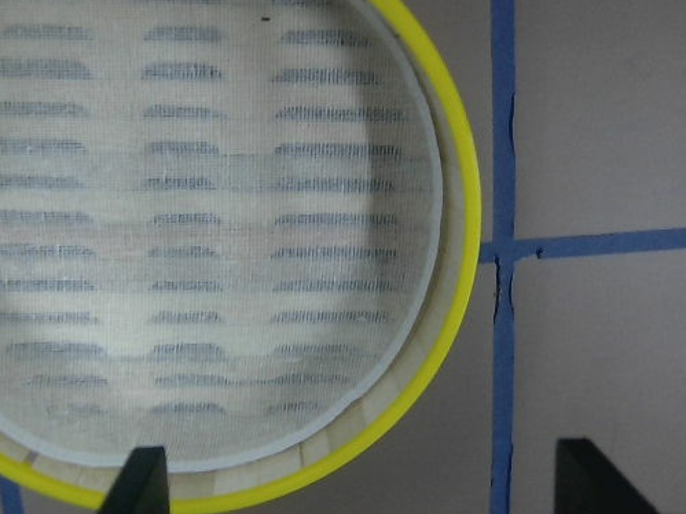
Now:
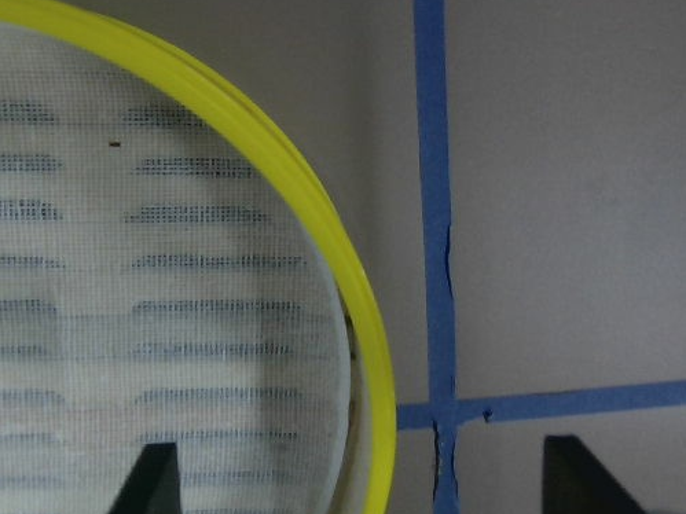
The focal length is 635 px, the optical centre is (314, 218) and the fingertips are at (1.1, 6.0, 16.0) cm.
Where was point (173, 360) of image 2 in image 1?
[305, 191]
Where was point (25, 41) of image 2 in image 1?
out of view
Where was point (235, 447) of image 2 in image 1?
[349, 260]
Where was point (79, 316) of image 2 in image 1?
[235, 155]
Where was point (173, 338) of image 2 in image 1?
[305, 173]
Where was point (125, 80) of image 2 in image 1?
out of view
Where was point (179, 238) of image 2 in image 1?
[311, 94]
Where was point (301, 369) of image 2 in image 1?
[401, 198]
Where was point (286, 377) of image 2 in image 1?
[389, 205]
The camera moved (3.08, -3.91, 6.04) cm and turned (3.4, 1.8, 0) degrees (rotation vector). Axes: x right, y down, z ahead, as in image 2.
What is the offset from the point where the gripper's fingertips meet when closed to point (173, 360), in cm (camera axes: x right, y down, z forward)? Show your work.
In image 1: (305, 191)
Lens distortion: small
With the camera's turn undone = (305, 191) rotated by (-3.4, -1.8, 0) degrees = (285, 229)
Parallax in y = 229 - 360 = -131 px
Pixels from centre = 229 - 218 = 11 px
Depth = (focal length * move down - pixels from centre * move ahead) / parallax = (635 * (-3.91) - 11 * 6.04) / (-131) = (-2482.85 - 66.44) / (-131) = -2549.29 / (-131) = 19.5 cm
Right of the camera = (x - centre x) * depth / focal length = (173 - 314) * 19.5 / 635 = -4.3 cm
Down from the camera = (y - centre y) * depth / focal length = (360 - 218) * 19.5 / 635 = 4.4 cm
From the fingertips = (right, down, depth) - fingertips = (-4.3, 4.4, 19.5) - (1.1, 6.0, 16.0) = (-5.4, -1.6, 3.5) cm
Between the fingers? no
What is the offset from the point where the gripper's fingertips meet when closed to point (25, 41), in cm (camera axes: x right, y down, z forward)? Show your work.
In image 1: out of view, so can't triangulate
Depth: about 16.8 cm
Right of the camera = (x - centre x) * depth / focal length = (25 - 314) * 16.8 / 635 = -7.6 cm
Down from the camera = (y - centre y) * depth / focal length = (41 - 218) * 16.8 / 635 = -4.7 cm
From the fingertips = (right, down, depth) - fingertips = (-7.6, -4.7, 16.8) - (1.1, 6.0, 16.0) = (-8.7, -10.7, 0.8) cm
Between the fingers? no
